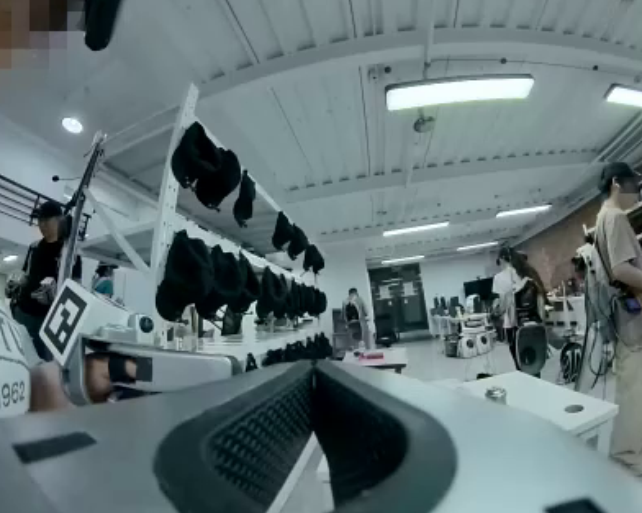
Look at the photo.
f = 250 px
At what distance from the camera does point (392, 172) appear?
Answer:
10.2 feet
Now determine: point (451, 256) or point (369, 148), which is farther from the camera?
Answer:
point (451, 256)
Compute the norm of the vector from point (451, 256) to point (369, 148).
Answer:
12.2 feet
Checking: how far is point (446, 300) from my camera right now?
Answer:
16.5 feet
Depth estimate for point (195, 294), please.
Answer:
2.0 feet
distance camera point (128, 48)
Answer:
3.6 feet
